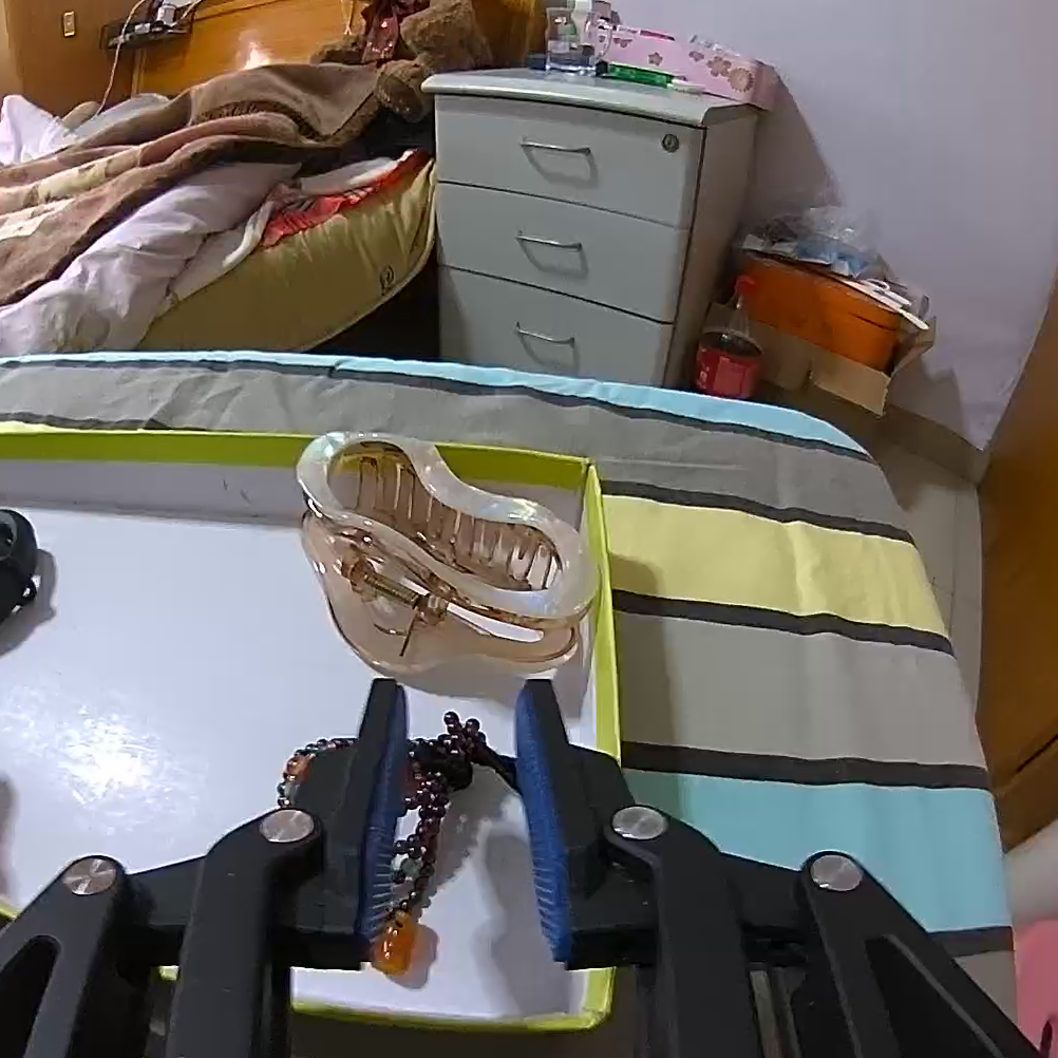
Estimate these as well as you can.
The image puts the brown blanket at (x=322, y=102) at a depth of 878 mm.
The breadth of the sparkly hair clip at (x=428, y=565) is about 53 mm.
The distance between the lens and the sparkly hair clip at (x=428, y=565) is 160 mm.
